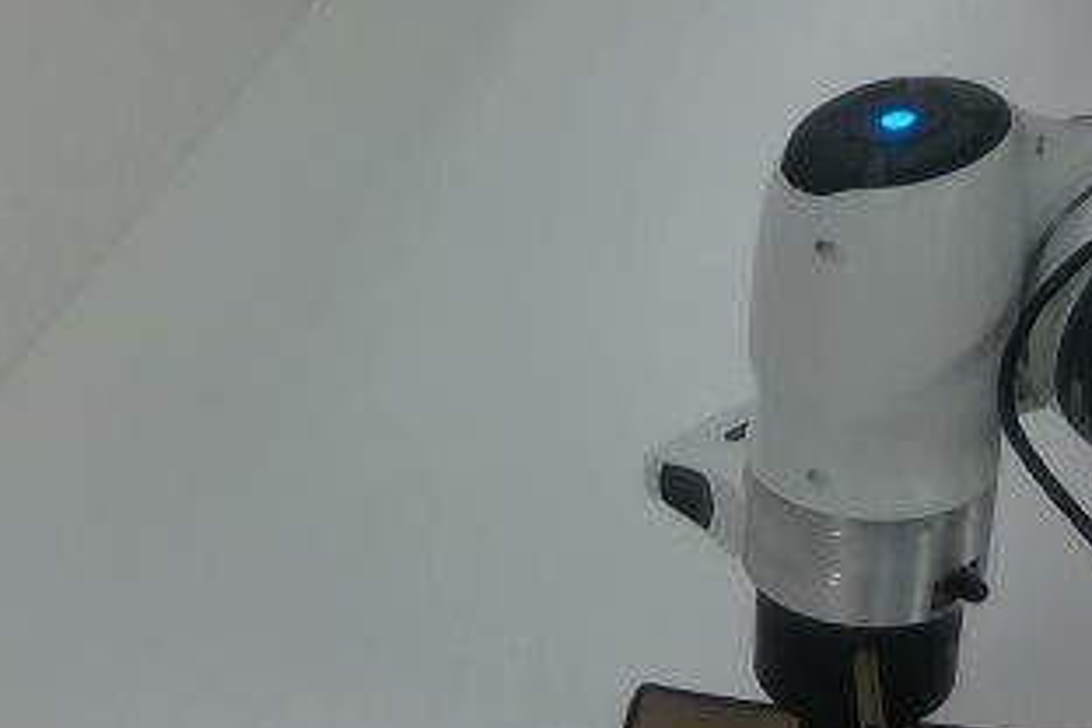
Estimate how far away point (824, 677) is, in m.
0.777
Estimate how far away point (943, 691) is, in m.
0.787
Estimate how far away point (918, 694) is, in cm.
77.9
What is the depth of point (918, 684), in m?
0.776
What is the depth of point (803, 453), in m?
0.729
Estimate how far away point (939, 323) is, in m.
0.682
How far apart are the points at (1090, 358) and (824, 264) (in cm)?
9.2
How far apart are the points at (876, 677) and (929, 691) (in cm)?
2.5
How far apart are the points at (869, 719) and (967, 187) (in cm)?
21.4
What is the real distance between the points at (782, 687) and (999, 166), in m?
0.221
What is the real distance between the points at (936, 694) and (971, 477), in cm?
10.0
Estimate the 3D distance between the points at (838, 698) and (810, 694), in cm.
1.0
